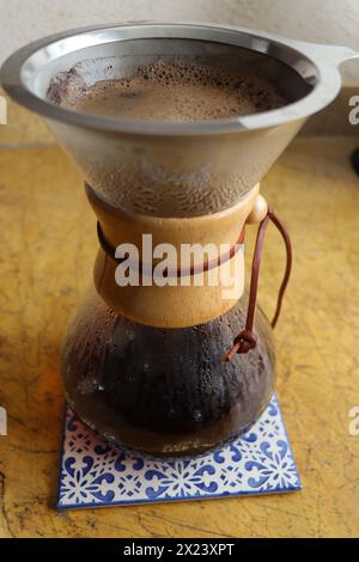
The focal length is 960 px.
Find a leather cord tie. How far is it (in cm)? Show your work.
Location: (249, 333)
Endpoints: (243, 353), (278, 217)
Size in pixels = √((278 - 243)² + (353 - 217)²) = 140 px
Physical size ≈ 8.0 cm
Depth = focal length · physical size / size in pixels = 960 · 8.0 / 140 = 54.9 cm
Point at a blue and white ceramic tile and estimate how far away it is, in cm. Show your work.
Location: (175, 476)
Endpoints: (60, 476), (292, 462)
Size in pixels = √((292 - 60)² + (476 - 462)²) = 232 px
Physical size ≈ 14.0 cm
Depth = focal length · physical size / size in pixels = 960 · 14.0 / 232 = 57.9 cm
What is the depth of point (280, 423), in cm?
60.9
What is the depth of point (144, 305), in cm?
53.0
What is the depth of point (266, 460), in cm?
58.5
